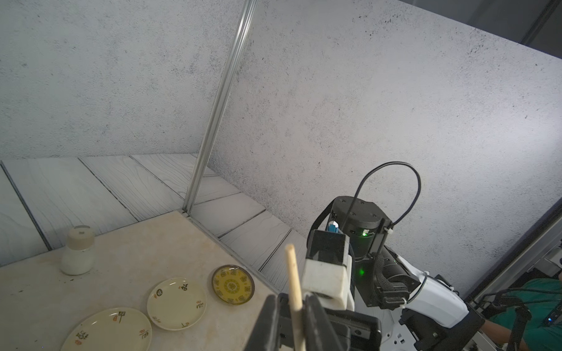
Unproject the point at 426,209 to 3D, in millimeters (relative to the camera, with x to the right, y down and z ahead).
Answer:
(424, 94, 599)

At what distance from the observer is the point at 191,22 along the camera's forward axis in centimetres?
60.4

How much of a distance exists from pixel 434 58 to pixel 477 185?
13.23 inches

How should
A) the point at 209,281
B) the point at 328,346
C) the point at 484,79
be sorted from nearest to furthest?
the point at 328,346 → the point at 484,79 → the point at 209,281

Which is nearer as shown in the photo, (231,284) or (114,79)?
(114,79)

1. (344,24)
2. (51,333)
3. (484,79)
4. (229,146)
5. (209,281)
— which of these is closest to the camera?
(51,333)

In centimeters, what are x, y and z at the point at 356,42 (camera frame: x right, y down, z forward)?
(22.2, -36.5, 62.4)

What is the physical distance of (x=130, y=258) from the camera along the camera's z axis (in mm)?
633

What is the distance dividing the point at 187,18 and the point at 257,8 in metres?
0.26

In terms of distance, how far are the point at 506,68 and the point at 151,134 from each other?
3.193 feet

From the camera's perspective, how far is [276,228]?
805 mm

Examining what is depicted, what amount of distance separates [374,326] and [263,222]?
2.177ft

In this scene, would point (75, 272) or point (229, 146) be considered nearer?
point (75, 272)

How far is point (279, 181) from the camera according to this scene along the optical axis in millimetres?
781

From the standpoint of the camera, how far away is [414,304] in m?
0.34

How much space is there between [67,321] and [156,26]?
661mm

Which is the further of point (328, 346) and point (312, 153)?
point (312, 153)

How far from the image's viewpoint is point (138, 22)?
0.50 metres

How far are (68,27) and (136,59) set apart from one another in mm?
126

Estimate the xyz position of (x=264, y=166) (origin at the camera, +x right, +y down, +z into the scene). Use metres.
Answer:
(-0.062, -0.029, 0.799)

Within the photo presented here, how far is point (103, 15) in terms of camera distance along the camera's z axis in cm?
44.8

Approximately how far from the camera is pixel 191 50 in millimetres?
645

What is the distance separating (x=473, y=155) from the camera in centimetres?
54.1
